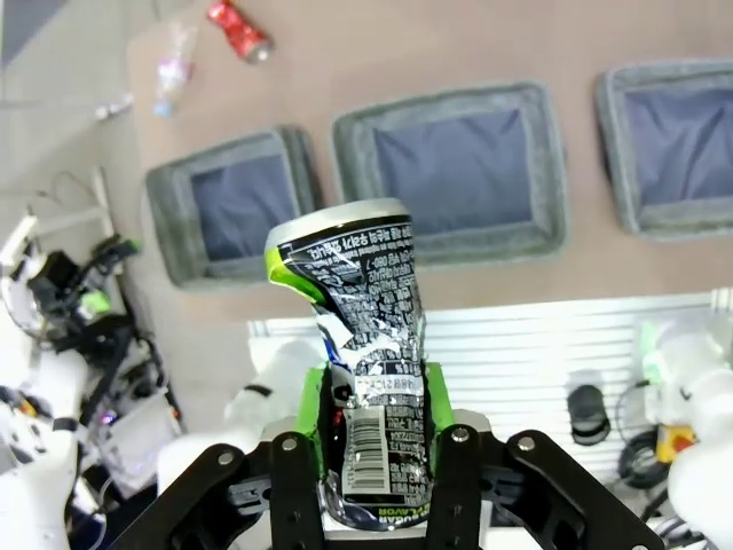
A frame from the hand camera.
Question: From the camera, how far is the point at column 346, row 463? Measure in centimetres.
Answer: 11.9 cm or so.

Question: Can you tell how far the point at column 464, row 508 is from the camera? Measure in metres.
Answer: Estimated at 0.081 m.

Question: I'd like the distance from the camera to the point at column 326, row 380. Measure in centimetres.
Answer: Estimated at 13.4 cm.

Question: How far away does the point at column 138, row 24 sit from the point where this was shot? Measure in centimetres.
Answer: 158.0 cm, roughly.

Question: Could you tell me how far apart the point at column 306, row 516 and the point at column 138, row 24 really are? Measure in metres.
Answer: It comes to 2.298 m.

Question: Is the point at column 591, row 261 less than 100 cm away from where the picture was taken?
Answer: yes

